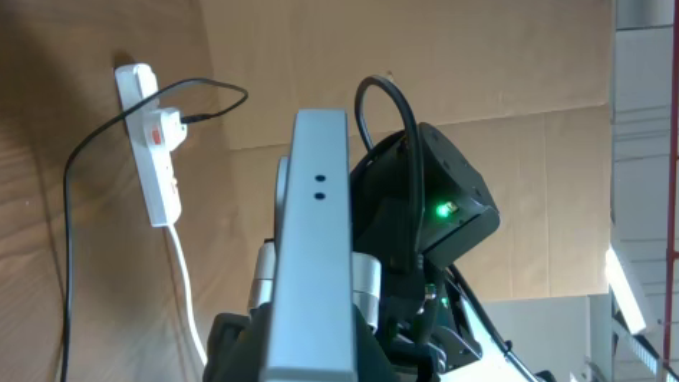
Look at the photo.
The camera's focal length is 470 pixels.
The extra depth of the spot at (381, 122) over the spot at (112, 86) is 44 cm.
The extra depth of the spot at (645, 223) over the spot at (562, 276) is 202 cm.
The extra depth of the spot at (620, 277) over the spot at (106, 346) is 245 cm.
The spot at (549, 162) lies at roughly 96 cm from the camera.
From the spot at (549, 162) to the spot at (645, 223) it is 258 cm.
